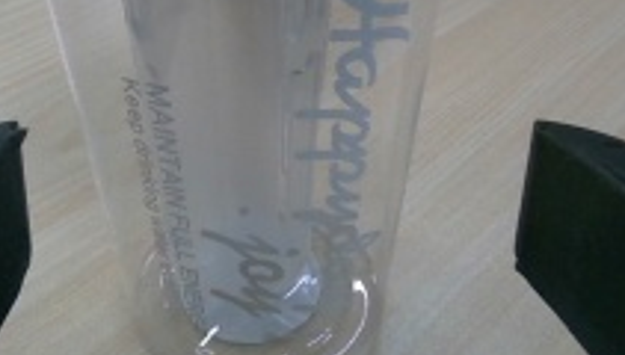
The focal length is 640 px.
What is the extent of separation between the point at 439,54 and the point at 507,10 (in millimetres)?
55

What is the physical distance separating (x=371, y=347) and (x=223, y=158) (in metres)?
0.08

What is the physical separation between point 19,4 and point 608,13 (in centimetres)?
28.0

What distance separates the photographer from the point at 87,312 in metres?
0.17

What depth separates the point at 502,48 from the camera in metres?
0.28

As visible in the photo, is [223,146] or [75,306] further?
[75,306]

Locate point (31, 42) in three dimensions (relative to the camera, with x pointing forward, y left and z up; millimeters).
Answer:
(271, 127, 60)

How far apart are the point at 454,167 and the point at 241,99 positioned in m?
0.13

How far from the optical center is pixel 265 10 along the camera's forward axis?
0.313ft

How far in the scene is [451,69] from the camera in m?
0.27

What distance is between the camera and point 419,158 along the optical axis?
0.737 ft

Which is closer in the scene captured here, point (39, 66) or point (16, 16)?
point (39, 66)

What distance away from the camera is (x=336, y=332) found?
0.523 ft

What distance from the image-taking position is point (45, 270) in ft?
0.59

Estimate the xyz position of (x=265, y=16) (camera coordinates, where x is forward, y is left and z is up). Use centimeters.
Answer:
(9.6, 0.7, 2.5)

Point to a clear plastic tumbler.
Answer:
[247,81]

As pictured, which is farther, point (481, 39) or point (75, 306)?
point (481, 39)

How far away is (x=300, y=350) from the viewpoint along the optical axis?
15.6 centimetres
